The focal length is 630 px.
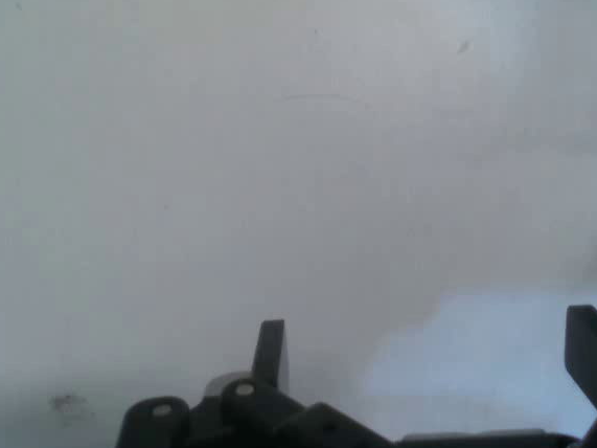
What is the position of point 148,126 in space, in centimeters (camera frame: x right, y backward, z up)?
(-6.4, -27.2, 4.2)

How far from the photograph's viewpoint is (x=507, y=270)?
0.299 metres

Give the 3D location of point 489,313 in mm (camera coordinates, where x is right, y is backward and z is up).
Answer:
(91, -299, -42)

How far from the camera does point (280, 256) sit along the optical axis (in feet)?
0.927

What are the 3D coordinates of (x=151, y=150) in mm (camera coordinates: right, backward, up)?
(-63, -272, 32)

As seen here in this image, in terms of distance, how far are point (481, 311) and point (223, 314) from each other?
121 millimetres

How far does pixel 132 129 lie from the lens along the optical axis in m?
0.271

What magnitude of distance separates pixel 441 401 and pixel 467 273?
6.1cm

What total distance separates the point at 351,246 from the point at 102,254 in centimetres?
10.9

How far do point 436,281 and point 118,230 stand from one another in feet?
0.476

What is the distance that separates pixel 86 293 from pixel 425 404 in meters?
0.161

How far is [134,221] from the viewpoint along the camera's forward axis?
27.3 cm

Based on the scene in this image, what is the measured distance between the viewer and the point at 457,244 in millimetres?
295

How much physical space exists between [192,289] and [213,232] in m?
0.026

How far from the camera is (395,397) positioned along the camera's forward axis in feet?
0.965

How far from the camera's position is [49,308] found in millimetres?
270

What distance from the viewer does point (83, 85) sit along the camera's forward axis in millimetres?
267

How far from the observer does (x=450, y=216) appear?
29.4 centimetres
